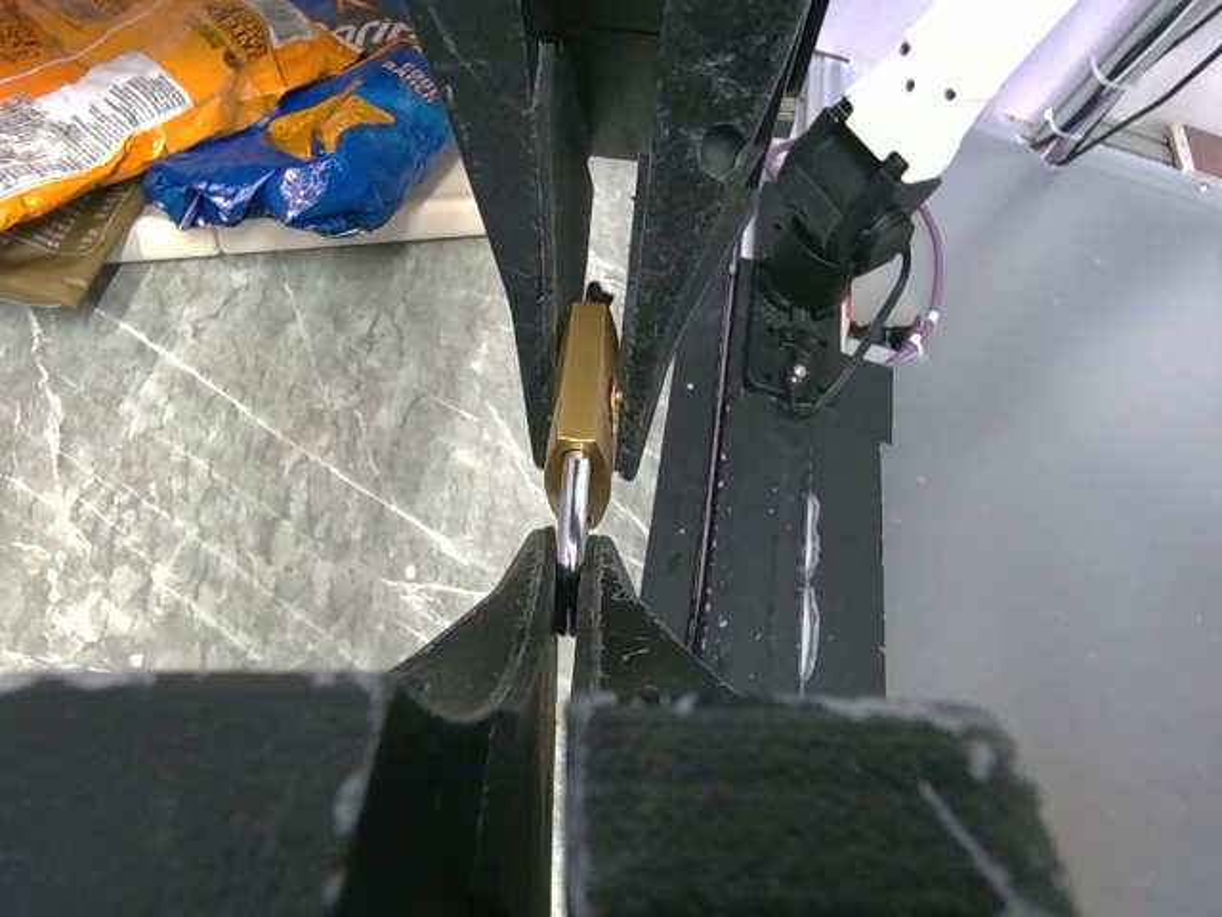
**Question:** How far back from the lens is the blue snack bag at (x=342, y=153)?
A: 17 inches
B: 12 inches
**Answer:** A: 17 inches

